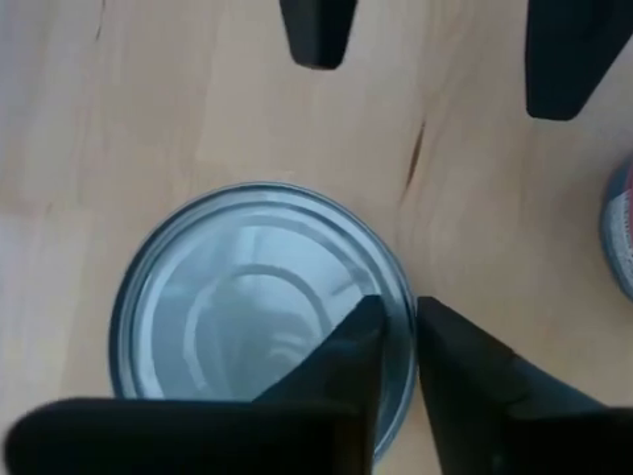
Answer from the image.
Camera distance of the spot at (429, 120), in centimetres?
16.5 centimetres
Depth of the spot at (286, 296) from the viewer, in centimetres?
11.1 centimetres
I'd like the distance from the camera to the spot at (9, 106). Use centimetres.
21.9 centimetres
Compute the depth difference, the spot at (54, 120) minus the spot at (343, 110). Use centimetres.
3.7 centimetres
